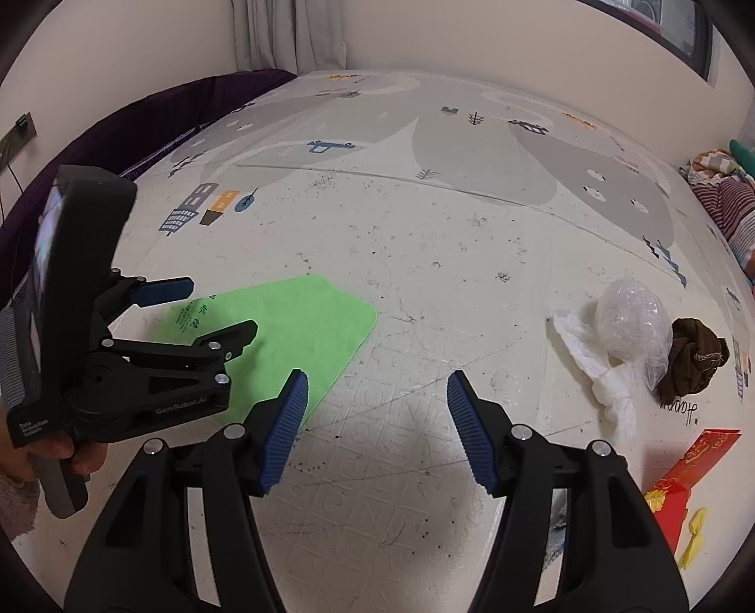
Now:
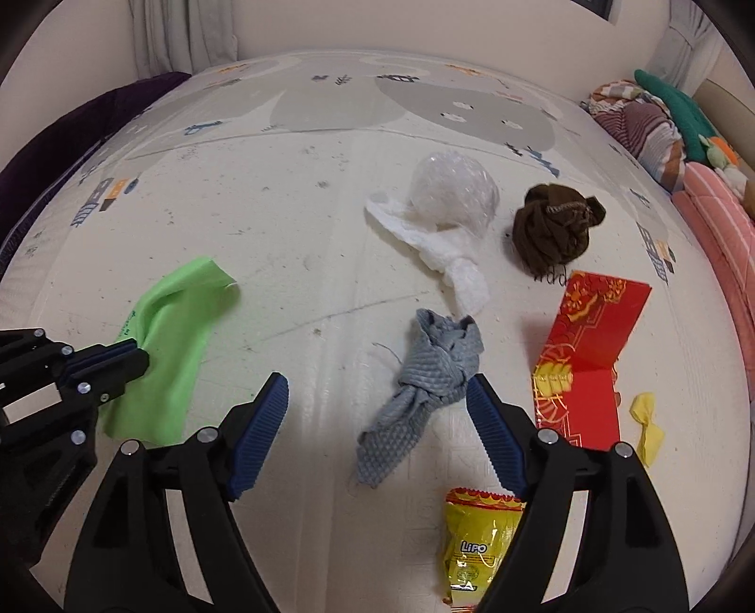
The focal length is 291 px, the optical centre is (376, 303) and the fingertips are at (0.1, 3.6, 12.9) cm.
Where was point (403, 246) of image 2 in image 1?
[579, 373]
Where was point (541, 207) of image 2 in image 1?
[691, 352]
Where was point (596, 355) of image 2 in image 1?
[686, 482]
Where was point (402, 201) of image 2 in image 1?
[578, 315]
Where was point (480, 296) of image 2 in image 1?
[631, 433]
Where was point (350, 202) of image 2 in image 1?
[531, 307]
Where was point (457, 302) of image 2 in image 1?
[615, 439]
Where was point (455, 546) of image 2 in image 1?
out of view
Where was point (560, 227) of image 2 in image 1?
[699, 372]
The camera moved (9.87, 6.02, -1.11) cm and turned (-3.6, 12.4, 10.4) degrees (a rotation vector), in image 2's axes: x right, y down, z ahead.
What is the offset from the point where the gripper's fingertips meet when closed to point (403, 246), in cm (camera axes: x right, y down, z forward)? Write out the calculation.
Same point in image 1: (579, 373)
Lens distortion: too large to triangulate
Estimated depth: about 22.6 cm
Right of the camera = (x - centre x) * depth / focal length = (403 - 376) * 22.6 / 291 = 2.1 cm
Down from the camera = (y - centre y) * depth / focal length = (246 - 303) * 22.6 / 291 = -4.4 cm
From the fingertips = (right, down, depth) - fingertips = (2.1, -4.4, 22.6) - (0.1, 3.6, 12.9) = (2.0, -8.0, 9.7) cm
If I closed now, would that point be between the fingertips? no
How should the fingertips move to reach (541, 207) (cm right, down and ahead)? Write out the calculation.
Same point in image 1: (691, 352)
Lens distortion: too large to triangulate
Estimated depth: about 19.1 cm
Right of the camera: about 12.8 cm
Down from the camera: about -7.4 cm
From the fingertips = (right, down, depth) - fingertips = (12.8, -7.4, 19.1) - (0.1, 3.6, 12.9) = (12.7, -11.0, 6.2) cm
If I closed now, would that point be between the fingertips? no
